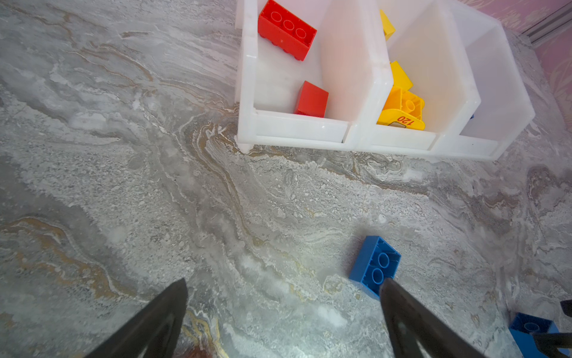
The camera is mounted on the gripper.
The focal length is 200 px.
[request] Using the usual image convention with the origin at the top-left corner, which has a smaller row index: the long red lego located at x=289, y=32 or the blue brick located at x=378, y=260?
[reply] the long red lego
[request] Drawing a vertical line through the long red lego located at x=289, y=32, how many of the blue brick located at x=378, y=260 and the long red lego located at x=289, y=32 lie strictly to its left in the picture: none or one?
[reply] none
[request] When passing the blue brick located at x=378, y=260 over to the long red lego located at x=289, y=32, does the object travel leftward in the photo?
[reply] yes
